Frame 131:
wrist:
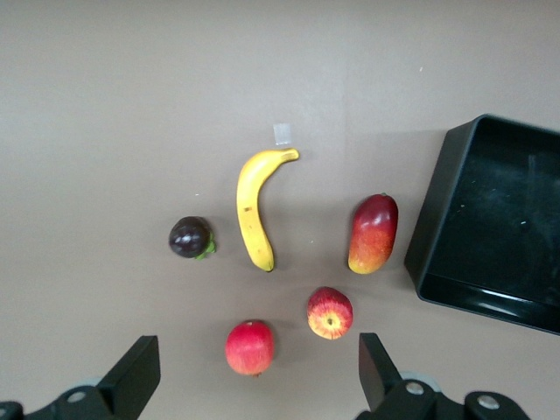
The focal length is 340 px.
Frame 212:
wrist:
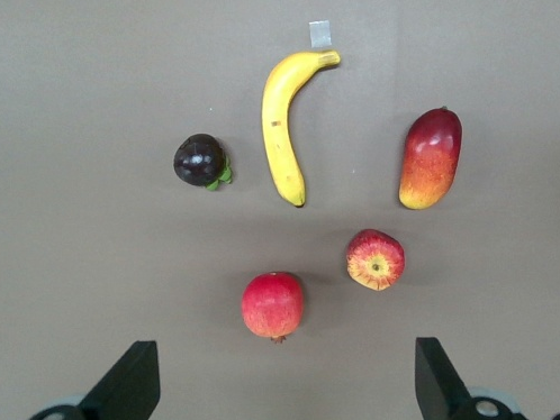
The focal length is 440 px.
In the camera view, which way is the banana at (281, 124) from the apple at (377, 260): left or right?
left

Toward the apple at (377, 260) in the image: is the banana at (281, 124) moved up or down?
down

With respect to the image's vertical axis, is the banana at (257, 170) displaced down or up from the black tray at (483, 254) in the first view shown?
up

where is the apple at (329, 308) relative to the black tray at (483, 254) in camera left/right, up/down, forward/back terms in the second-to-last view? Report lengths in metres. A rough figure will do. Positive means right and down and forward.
[-0.24, 0.07, -0.03]

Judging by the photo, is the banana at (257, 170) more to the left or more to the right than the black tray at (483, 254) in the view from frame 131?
left

